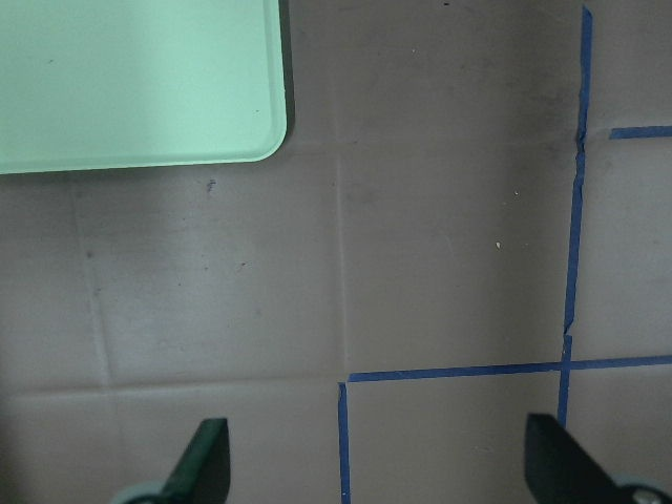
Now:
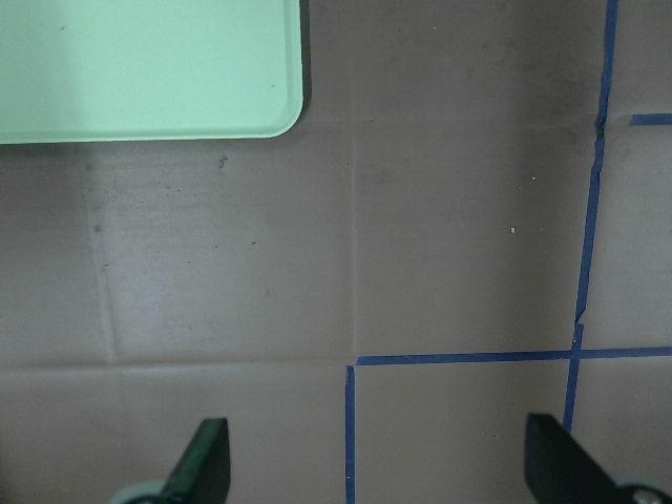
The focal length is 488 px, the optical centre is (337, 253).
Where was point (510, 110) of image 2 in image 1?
[491, 128]
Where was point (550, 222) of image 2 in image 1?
[535, 235]
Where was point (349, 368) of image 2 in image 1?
[340, 384]
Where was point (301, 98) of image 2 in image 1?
[285, 122]
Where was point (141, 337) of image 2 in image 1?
[134, 360]
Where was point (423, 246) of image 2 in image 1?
[410, 262]
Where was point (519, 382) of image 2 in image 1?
[511, 395]
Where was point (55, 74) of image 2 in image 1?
[44, 105]
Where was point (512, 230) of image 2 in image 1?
[498, 245]
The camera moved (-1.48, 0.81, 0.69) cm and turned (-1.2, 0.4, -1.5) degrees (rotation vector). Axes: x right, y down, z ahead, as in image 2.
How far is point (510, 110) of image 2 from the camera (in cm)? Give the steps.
Match in image 1: (491, 128)
Lens distortion: small
Corrected for the turn = (491, 128) rotated by (1.2, -0.4, 1.5) degrees = (491, 121)
Shift in x = 491 - 510 = -19 px
Pixels from centre = 491 - 337 = 154 px
Depth = (focal length * move right - pixels from centre * move ahead) / shift = (488 * (-1.48) - 154 * 0.69) / (-19) = (-722.24 - 106.26) / (-19) = -828.5 / (-19) = 43.6 cm
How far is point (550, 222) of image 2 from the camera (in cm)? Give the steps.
Match in image 1: (535, 235)
Lens distortion: small
Corrected for the turn = (535, 235) rotated by (1.2, -0.4, 1.5) degrees = (532, 230)
Shift in x = 532 - 550 = -18 px
Pixels from centre = 532 - 337 = 195 px
Depth = (focal length * move right - pixels from centre * move ahead) / shift = (488 * (-1.48) - 195 * 0.69) / (-18) = (-722.24 - 134.55) / (-18) = -856.79 / (-18) = 47.6 cm
